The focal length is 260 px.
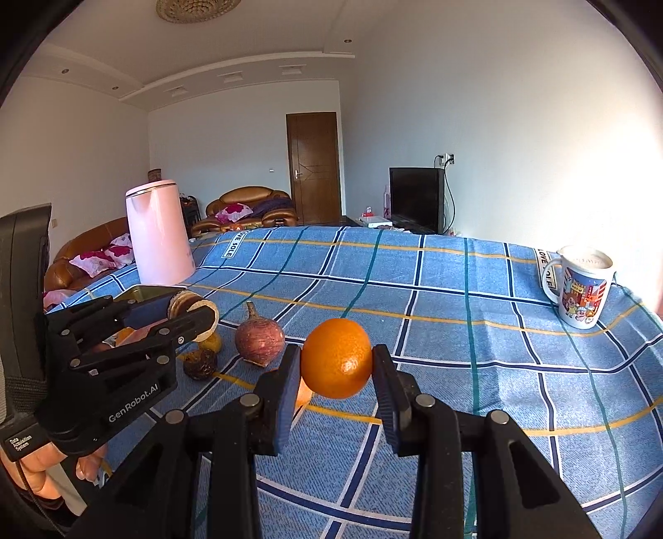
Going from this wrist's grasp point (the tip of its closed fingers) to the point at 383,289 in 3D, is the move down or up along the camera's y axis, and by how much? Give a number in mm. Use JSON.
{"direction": "up", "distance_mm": 30}

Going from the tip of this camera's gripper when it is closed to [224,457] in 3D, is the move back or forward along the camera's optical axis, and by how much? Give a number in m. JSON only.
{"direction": "back", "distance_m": 0.081}

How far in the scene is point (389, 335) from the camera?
28.0cm

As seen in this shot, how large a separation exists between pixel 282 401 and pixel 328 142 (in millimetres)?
4741

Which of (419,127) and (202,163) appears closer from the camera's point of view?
(419,127)

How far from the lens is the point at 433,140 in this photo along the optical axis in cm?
159.5

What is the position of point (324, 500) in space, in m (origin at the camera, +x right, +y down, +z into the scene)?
(-0.006, 0.136, 0.118)

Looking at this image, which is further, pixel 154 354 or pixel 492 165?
pixel 492 165

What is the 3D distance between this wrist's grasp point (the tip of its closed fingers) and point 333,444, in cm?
8.6

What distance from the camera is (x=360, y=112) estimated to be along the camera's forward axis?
294.0cm

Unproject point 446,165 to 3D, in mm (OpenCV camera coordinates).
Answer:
(782, -839, 1514)

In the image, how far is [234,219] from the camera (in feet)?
10.758

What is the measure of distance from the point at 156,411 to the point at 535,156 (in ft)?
4.830

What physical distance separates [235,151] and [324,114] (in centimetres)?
169.7

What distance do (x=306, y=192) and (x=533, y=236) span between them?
12.929 feet

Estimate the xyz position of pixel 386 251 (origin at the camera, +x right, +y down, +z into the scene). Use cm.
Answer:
(8.9, -5.8, 42.9)

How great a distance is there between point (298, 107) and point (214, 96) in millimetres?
1549

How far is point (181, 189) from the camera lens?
3.688 m

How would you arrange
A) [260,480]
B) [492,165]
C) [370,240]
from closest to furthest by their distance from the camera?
[260,480], [370,240], [492,165]

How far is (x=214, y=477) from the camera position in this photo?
1.61 inches

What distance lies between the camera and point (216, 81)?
280.2 centimetres

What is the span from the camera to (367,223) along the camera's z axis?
226.2 centimetres

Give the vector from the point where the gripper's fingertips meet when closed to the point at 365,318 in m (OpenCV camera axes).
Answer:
(0.038, 0.004, 0.185)

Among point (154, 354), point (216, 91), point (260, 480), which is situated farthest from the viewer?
point (216, 91)

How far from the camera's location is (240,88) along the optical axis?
3.224m

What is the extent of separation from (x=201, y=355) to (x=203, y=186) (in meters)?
4.530

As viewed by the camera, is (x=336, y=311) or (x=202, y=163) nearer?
(x=336, y=311)
